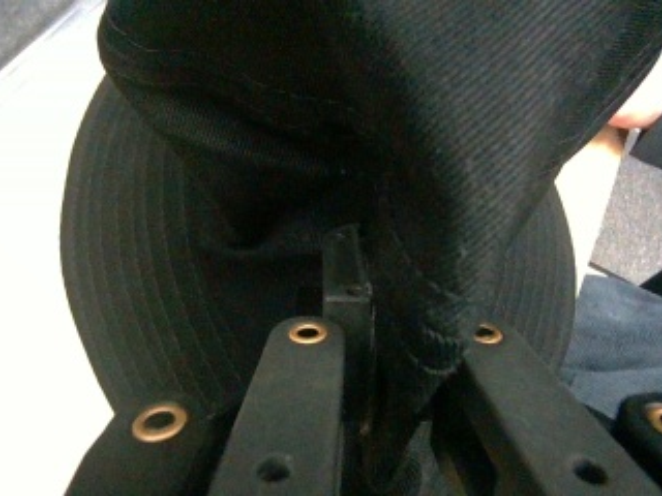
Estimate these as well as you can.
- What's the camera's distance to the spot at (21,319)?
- 38.2 centimeters
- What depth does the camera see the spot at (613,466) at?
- 5.2 centimeters
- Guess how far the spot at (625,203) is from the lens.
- 114.8 centimeters
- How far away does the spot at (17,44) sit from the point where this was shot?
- 122.1 centimeters
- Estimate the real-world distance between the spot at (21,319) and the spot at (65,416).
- 9.3 centimeters
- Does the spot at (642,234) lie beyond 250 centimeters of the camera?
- No
